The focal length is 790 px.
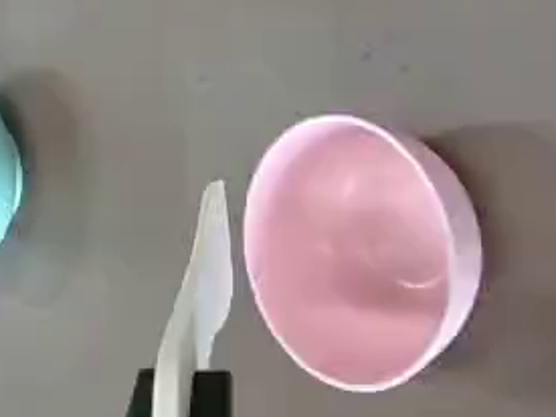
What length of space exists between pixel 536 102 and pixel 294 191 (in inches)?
4.73

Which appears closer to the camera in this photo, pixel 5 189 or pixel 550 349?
pixel 550 349

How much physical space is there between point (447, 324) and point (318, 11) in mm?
186

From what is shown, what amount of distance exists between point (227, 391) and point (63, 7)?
0.528 meters

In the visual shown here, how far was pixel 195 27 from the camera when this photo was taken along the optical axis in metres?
0.490

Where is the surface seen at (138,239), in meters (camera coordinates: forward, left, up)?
(0.557, 0.100, -0.022)

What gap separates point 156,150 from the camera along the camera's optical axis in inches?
20.92

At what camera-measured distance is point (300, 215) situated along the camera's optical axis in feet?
1.286

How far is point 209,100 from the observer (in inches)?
19.16

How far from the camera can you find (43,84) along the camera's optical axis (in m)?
0.641

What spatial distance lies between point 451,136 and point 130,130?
0.869 feet

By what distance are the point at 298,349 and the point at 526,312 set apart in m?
0.102

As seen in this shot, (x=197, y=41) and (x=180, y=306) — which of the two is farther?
(x=197, y=41)

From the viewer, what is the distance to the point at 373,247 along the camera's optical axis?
15.34 inches

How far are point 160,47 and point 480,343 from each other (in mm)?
283

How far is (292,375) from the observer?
457mm

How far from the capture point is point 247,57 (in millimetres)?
456

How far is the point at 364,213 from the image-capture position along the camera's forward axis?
38.9 centimetres

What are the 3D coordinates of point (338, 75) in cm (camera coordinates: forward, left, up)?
(40.8, -3.1, 7.0)

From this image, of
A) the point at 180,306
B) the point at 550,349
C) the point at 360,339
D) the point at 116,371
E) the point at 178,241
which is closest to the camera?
the point at 180,306

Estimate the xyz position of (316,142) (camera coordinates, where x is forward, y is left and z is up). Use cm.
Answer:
(36.2, -1.7, 3.1)

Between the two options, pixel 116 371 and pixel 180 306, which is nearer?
pixel 180 306

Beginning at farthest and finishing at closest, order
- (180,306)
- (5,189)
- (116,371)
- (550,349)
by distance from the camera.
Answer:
(5,189) → (116,371) → (550,349) → (180,306)
